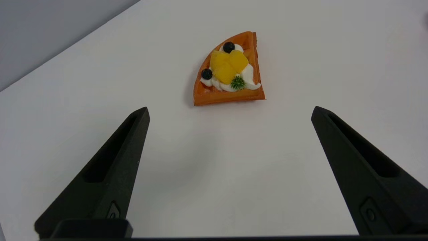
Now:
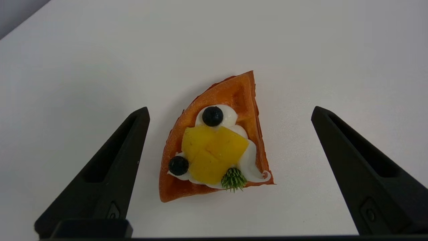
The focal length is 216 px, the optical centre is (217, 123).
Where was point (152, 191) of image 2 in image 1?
[187, 107]
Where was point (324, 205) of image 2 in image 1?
[302, 123]
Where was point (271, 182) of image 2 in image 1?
[264, 99]
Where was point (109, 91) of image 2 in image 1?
[168, 47]
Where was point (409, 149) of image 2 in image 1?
[363, 89]
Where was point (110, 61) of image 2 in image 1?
[171, 30]
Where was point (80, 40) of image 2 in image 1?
[155, 19]
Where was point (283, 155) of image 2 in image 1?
[274, 89]
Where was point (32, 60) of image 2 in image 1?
[127, 29]
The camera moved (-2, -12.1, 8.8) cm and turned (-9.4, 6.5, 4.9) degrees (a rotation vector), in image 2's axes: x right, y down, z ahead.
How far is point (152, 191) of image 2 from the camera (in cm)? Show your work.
Match in image 1: (187, 107)
Lens distortion: small
Without the rotation = (187, 107) rotated by (9.4, -6.5, -4.9) degrees = (157, 74)
Shift in y = 74 - 191 = -117 px
Pixels from centre = 74 - 123 = -49 px
Depth = (focal length × move down - pixels from centre × move ahead) / shift = (216 × (-12.1) - (-49) × 8.8) / (-117) = (-2613.6 - (-431.2)) / (-117) = -2182.4 / (-117) = 18.7 cm
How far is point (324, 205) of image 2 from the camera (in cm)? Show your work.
Match in image 1: (302, 123)
Lens distortion: small
Without the rotation = (302, 123) rotated by (9.4, -6.5, -4.9) degrees = (274, 82)
Shift in y = 82 - 205 = -123 px
Pixels from centre = 82 - 123 = -41 px
Depth = (focal length × move down - pixels from centre × move ahead) / shift = (216 × (-12.1) - (-41) × 8.8) / (-123) = (-2613.6 - (-360.8)) / (-123) = -2252.8 / (-123) = 18.3 cm
